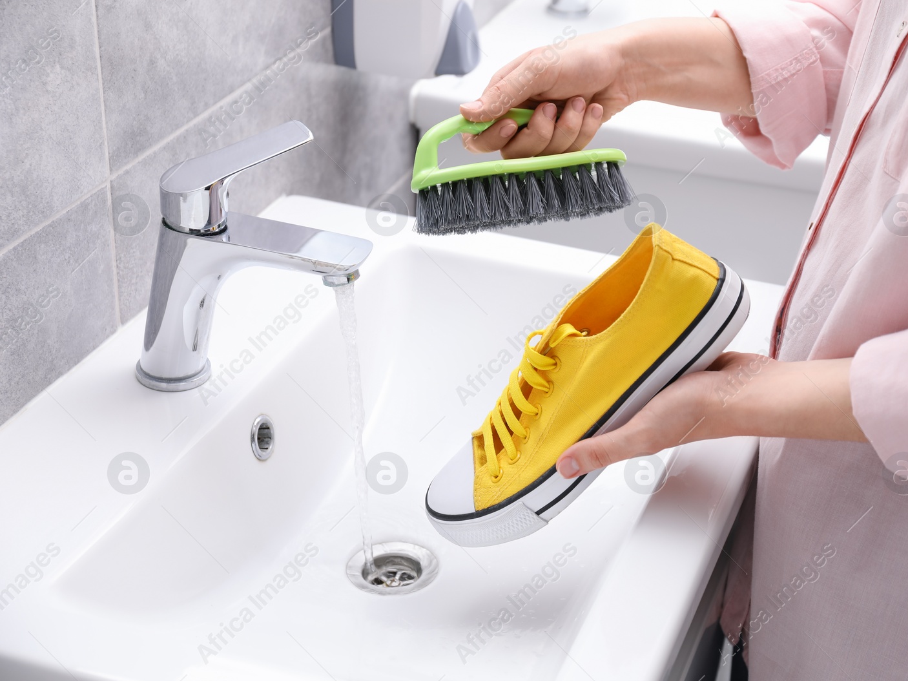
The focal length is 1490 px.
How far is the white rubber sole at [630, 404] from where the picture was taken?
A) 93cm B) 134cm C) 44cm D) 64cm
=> A)
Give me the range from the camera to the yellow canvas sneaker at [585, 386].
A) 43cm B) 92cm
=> B)
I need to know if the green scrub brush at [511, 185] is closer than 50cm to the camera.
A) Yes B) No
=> B)
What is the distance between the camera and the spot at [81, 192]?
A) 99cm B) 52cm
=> A)
